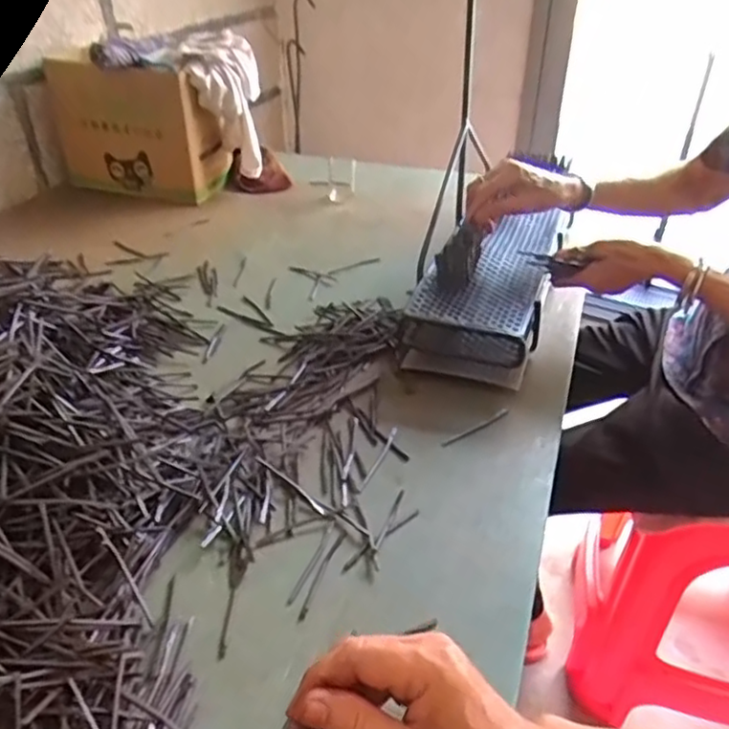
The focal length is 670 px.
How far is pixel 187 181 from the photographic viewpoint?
1300 mm

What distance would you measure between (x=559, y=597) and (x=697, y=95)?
0.96m

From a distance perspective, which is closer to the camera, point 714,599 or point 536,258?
point 536,258

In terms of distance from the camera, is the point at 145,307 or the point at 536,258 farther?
the point at 145,307

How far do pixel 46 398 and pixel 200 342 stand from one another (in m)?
0.32

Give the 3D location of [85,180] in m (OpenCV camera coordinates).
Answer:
(-0.570, -0.376, 1.373)

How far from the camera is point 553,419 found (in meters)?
0.79

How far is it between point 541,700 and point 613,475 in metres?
0.52

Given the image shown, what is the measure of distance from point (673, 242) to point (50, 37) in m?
1.26

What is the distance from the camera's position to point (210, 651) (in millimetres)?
520

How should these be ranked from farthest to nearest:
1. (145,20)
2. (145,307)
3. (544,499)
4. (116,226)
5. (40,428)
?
1. (145,20)
2. (116,226)
3. (145,307)
4. (544,499)
5. (40,428)

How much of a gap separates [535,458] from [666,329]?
1.556ft

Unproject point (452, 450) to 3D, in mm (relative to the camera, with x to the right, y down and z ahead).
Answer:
(94, 91, 717)

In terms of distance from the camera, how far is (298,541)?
614 mm

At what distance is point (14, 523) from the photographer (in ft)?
1.81

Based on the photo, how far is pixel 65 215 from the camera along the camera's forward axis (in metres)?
1.28

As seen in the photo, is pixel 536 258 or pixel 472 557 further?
pixel 536 258

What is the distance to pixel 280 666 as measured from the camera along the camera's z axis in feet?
1.68

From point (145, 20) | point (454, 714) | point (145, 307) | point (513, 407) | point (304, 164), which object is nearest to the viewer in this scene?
point (454, 714)

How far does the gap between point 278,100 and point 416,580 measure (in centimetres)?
220.1

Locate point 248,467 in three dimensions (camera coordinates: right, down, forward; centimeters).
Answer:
(-11.9, 10.5, 68.6)

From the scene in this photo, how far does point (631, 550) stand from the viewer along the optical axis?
98.1 centimetres

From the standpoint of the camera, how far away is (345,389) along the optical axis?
2.661ft
